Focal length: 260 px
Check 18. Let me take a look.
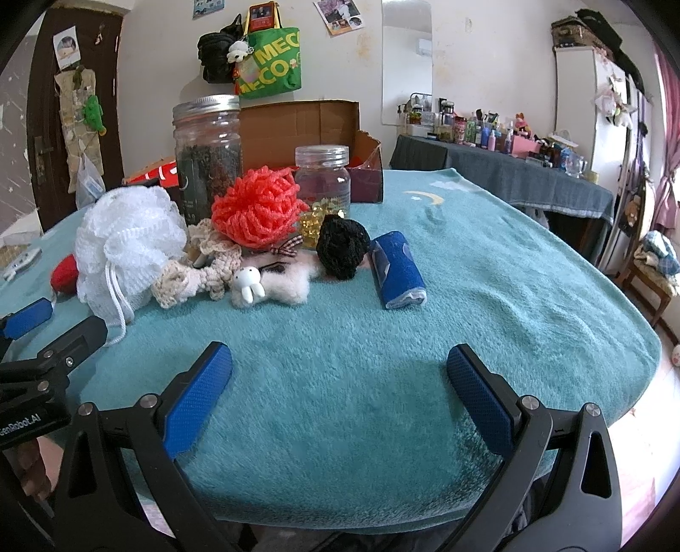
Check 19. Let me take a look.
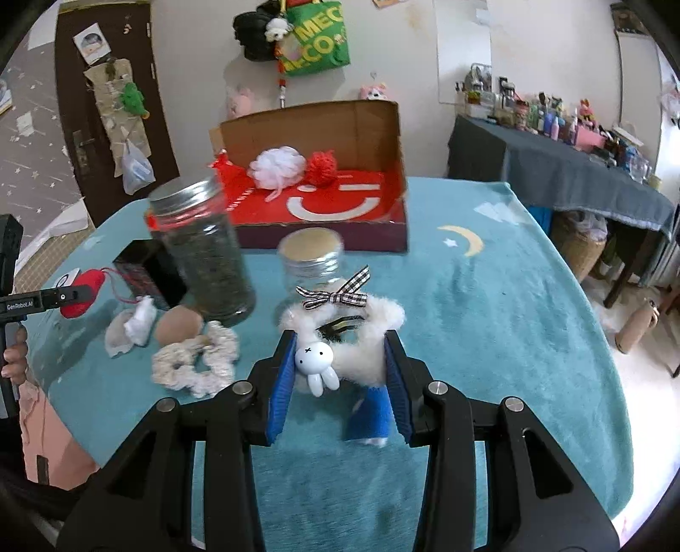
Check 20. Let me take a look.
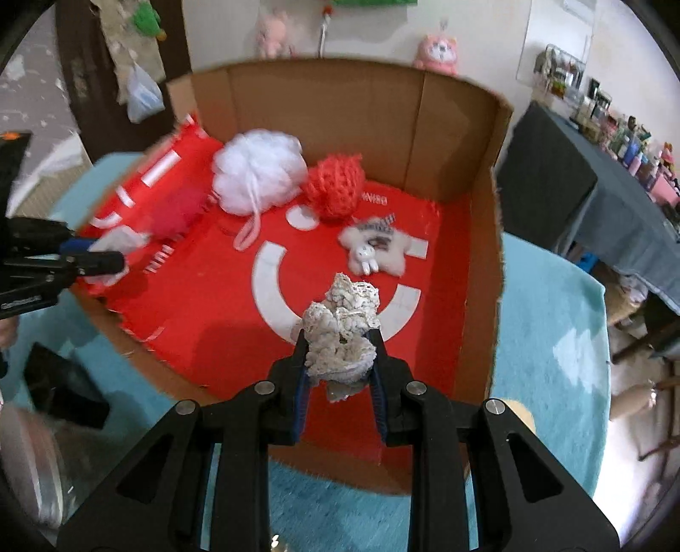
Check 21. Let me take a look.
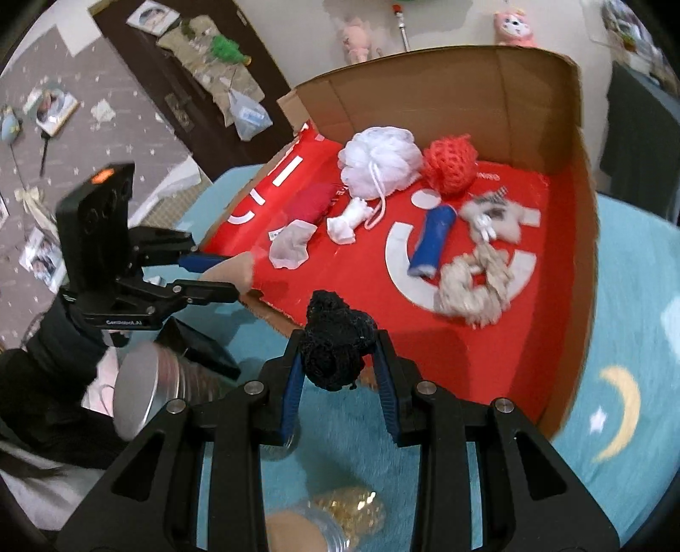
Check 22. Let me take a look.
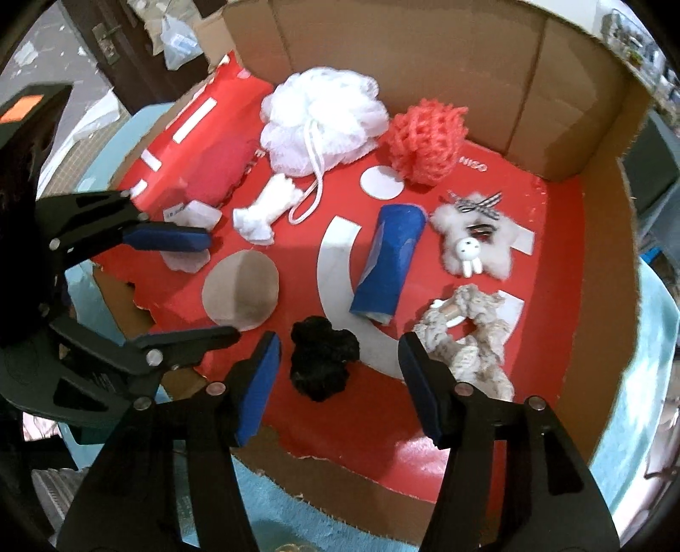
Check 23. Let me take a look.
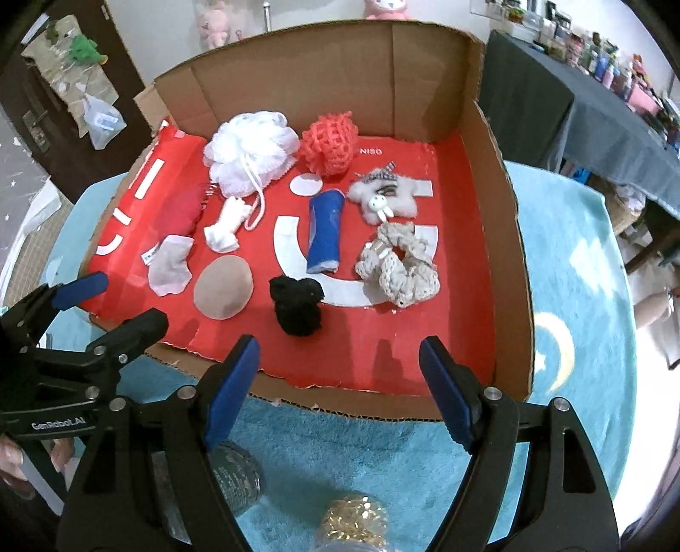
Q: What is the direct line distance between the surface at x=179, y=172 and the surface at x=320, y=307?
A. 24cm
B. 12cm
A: A
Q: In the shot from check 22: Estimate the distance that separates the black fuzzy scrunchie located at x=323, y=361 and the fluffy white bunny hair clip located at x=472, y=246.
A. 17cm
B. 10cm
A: B
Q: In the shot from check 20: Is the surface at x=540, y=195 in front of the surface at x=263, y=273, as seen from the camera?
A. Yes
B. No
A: B
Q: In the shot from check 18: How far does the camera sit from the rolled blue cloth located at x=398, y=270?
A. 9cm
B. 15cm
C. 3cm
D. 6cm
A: B
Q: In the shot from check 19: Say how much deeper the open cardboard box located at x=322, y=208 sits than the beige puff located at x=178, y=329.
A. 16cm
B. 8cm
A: A
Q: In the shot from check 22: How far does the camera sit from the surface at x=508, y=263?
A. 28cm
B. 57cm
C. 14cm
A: C
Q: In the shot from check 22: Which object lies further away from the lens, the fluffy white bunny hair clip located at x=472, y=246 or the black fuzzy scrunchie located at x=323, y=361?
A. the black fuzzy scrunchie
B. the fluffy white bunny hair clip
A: B
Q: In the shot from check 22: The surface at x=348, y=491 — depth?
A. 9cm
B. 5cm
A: A
